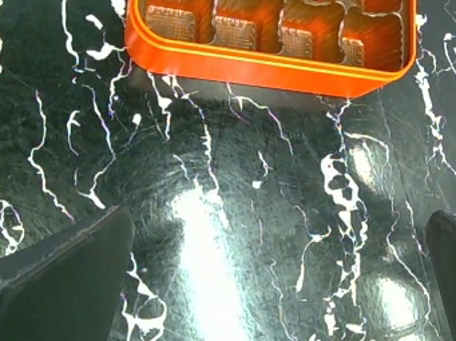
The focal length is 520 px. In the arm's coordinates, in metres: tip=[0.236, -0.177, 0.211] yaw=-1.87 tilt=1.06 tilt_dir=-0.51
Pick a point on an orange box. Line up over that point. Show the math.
Orange box: pixel (233, 4)
Spot straight below the gripper: (173, 230)
Error right in the image: about 0.028 m
Error up in the image: about 0.147 m
Image right, in the arm's axes = (cos(yaw), sin(yaw)) = (cos(-1.87), sin(-1.87)) = (-0.295, -0.956)
Image up, in the arm's axes = (-sin(yaw), cos(yaw)) = (0.956, -0.295)
Move = error right * image right + error up * image up = 0.028 * (-0.295, -0.956) + 0.147 * (0.956, -0.295) = (0.132, -0.070) m
Goal = tip + move = (0.236, -0.177) + (0.132, -0.070) = (0.368, -0.247) m
Distance to move = sqrt(0.132^2 + (-0.070)^2) = 0.149 m
Lined up already (within 0.02 m)? 0.149 >= 0.02, so no
